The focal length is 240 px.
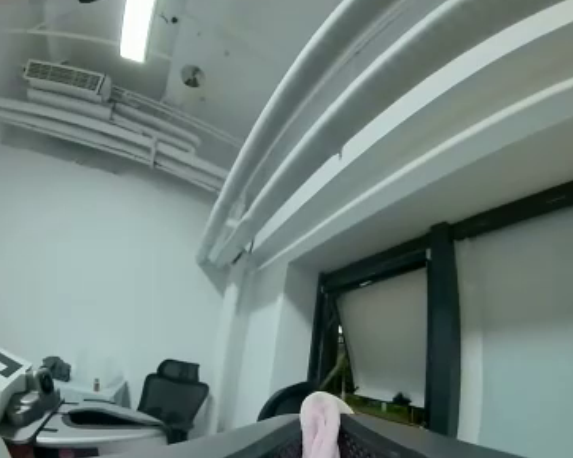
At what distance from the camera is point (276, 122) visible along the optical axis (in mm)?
940

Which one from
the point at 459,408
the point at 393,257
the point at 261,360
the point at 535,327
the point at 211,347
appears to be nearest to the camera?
the point at 535,327

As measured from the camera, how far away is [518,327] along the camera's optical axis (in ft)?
1.731

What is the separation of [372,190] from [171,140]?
1964 mm

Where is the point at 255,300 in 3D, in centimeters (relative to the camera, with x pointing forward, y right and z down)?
(195.1, -27.1, 58.5)

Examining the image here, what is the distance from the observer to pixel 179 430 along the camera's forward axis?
924 mm

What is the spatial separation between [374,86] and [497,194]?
56.5cm

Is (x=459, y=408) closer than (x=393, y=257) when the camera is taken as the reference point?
Yes

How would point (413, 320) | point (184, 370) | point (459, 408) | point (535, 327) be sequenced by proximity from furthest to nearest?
1. point (184, 370)
2. point (413, 320)
3. point (459, 408)
4. point (535, 327)

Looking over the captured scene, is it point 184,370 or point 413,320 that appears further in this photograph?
point 184,370

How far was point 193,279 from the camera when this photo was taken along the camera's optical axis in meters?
2.248

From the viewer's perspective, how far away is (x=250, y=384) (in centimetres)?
145.5

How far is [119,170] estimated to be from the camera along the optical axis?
91.89 inches

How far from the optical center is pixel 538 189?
1.939 feet

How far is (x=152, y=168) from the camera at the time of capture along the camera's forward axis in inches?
90.68

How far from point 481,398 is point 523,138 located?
0.858 meters

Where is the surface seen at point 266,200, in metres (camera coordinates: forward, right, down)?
(1.375, -0.110, -0.159)

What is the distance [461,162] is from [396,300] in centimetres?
73.4

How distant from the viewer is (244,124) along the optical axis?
242.3cm

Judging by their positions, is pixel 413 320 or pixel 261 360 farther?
pixel 261 360

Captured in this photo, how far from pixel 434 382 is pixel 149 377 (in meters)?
1.891

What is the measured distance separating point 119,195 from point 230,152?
117.1 cm

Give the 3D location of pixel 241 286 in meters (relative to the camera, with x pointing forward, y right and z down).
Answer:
(2.065, -0.405, 0.486)
